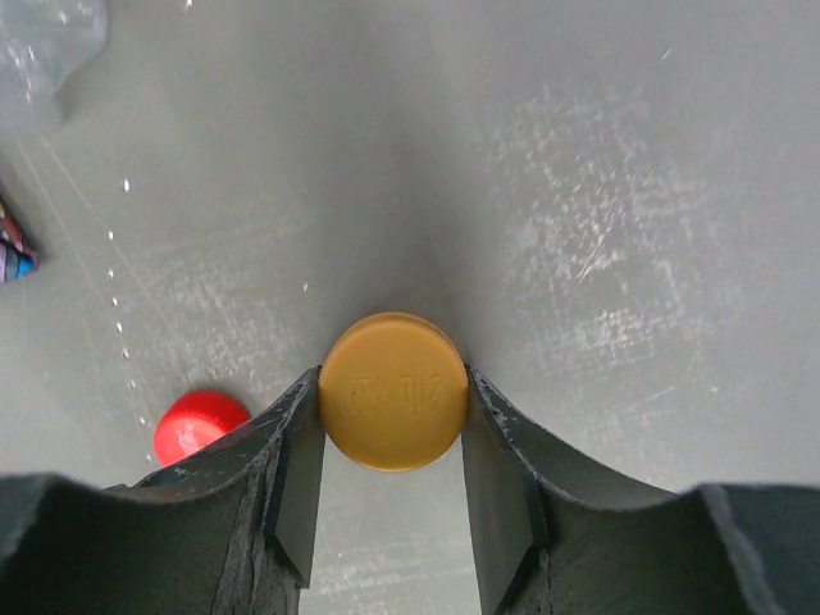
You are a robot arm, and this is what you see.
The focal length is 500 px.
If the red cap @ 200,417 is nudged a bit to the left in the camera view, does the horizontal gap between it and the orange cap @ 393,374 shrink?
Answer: no
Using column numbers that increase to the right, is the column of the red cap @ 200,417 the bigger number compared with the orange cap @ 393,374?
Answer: no
